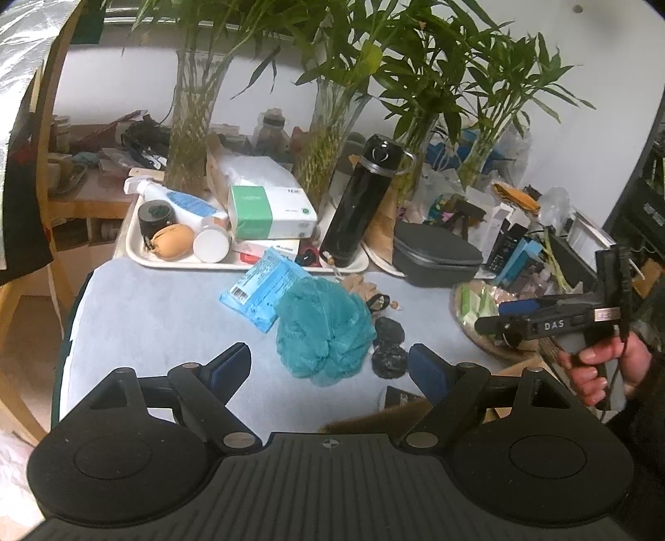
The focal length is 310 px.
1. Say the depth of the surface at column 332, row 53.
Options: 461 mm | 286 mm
461 mm
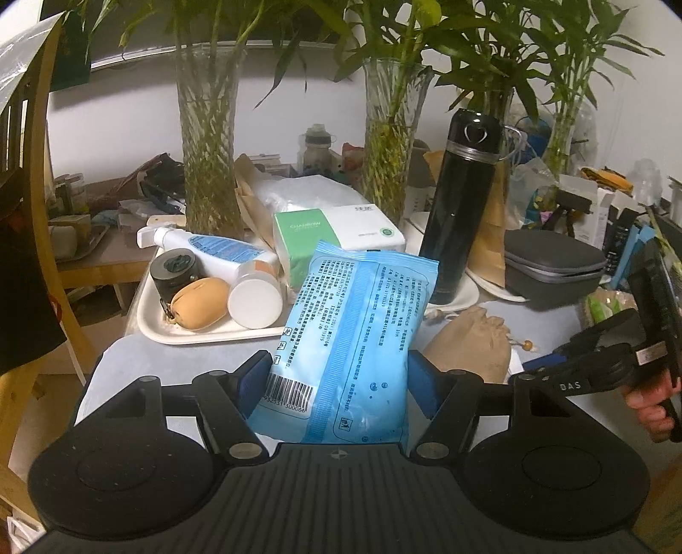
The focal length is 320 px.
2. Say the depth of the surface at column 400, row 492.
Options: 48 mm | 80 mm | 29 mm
48 mm
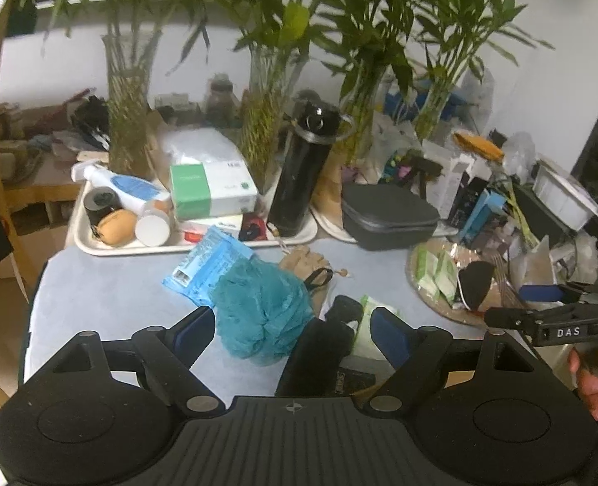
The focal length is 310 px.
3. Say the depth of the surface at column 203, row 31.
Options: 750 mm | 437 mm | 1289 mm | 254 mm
437 mm
